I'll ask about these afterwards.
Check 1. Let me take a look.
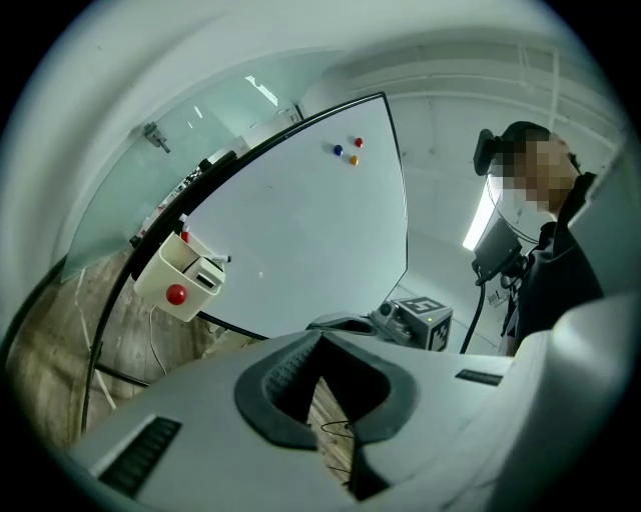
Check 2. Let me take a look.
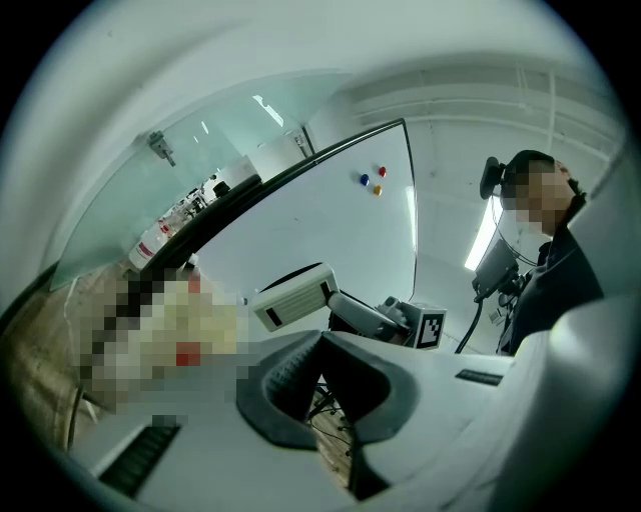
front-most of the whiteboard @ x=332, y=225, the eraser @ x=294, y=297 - The eraser
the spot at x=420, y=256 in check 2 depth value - 3.25 m
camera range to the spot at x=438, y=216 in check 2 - 2.24 m
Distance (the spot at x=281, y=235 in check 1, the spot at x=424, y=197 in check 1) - 3.09 m
